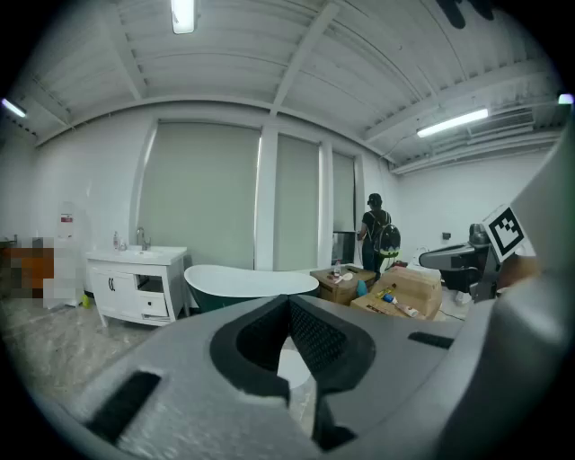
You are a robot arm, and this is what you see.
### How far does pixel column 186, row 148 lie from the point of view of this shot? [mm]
Roughly 1409 mm

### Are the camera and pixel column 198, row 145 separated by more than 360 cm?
No

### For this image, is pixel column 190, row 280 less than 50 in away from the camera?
Yes

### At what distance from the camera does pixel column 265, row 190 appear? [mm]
Roughly 1694 mm

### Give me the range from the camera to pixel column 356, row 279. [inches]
Roughly 53 in

